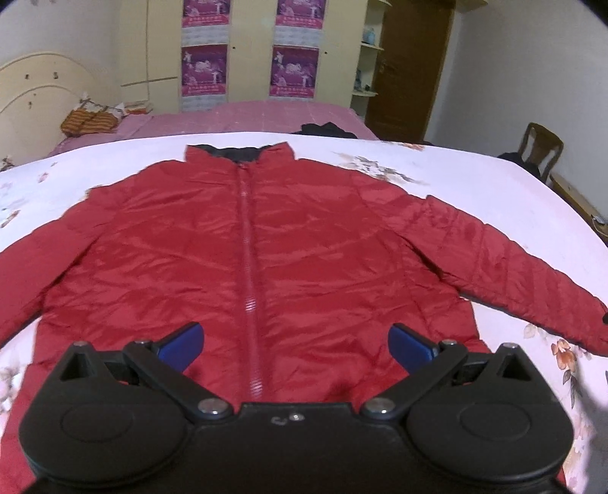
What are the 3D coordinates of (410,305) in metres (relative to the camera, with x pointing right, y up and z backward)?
(0.114, -0.047, -0.270)

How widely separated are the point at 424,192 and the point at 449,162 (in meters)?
0.255

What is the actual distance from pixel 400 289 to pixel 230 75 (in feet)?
7.966

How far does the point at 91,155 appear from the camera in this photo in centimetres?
48.3

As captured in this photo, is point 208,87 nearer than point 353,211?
No

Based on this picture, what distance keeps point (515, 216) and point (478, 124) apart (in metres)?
2.526

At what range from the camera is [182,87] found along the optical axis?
1.969 metres

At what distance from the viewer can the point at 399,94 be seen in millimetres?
2648

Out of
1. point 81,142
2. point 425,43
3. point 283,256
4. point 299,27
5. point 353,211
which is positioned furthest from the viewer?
point 425,43

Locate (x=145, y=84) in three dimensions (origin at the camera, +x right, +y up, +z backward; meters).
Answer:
(-1.327, 1.512, -1.859)

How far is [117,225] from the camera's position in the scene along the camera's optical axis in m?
0.305

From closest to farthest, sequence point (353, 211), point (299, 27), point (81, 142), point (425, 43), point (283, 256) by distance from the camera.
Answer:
point (283, 256), point (353, 211), point (81, 142), point (299, 27), point (425, 43)

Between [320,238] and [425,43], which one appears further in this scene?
[425,43]

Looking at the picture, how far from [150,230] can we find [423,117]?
3.504 m

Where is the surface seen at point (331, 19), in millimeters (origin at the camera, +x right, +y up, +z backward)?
(275, 1995, -1720)

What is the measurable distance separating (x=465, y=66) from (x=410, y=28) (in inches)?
28.24

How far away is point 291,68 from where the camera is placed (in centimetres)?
203.3

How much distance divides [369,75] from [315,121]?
1.557 m

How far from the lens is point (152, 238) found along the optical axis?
29.3 centimetres

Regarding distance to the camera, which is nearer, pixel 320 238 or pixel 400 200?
pixel 320 238

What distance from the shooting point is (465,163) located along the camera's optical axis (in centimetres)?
67.0

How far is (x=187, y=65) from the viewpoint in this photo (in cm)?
184.5

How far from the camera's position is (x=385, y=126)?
2920 mm
